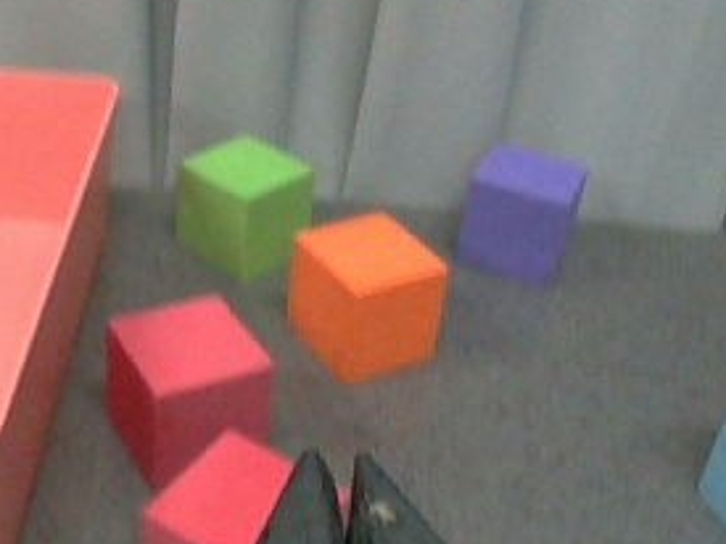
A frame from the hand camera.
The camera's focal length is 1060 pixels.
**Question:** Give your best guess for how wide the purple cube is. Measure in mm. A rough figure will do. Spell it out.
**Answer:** Sixty-four millimetres

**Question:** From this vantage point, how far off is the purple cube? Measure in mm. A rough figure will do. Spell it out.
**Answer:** Six hundred thirty-three millimetres

